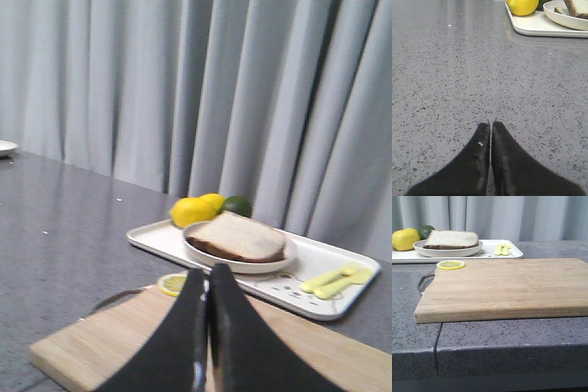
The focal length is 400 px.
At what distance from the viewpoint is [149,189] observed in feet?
3.49

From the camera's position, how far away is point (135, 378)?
65mm

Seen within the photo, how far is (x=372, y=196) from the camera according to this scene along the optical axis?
785mm

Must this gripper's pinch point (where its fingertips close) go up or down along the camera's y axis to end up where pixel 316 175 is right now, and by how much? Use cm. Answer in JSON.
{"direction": "up", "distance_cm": 7.1}

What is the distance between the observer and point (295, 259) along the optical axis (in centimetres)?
68.5

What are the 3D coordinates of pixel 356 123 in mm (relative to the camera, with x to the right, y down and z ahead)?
(299, -135, 743)

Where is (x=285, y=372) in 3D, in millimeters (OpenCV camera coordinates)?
(14, 28, 64)

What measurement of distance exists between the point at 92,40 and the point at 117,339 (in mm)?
921

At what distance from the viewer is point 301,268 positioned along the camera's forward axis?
2.143 ft

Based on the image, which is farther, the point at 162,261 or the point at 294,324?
the point at 162,261

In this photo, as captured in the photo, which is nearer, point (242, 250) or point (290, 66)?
point (242, 250)

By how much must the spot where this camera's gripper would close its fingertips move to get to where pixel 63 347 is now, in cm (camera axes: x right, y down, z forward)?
(-12.8, 11.1, 26.6)

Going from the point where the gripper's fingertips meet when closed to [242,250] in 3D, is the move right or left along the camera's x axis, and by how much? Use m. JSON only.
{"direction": "right", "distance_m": 0.063}

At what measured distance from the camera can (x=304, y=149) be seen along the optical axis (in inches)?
32.00

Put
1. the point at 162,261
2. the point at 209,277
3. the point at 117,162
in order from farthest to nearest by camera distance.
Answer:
1. the point at 117,162
2. the point at 162,261
3. the point at 209,277

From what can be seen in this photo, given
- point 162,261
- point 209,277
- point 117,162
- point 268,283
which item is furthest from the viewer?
point 117,162

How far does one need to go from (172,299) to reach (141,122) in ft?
2.22

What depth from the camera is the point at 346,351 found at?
41.9 cm

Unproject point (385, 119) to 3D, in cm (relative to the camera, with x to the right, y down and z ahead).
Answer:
(35.3, -14.2, 74.2)

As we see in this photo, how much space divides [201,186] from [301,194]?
269 millimetres

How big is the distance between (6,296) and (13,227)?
0.801 feet

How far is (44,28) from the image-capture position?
1.22 m

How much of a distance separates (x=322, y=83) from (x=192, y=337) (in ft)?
2.54

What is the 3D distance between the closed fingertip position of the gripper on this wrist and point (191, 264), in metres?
0.49

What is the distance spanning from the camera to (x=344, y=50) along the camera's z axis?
72.6cm

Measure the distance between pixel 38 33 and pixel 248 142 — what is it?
2.594 ft

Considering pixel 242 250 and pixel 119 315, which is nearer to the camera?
pixel 119 315
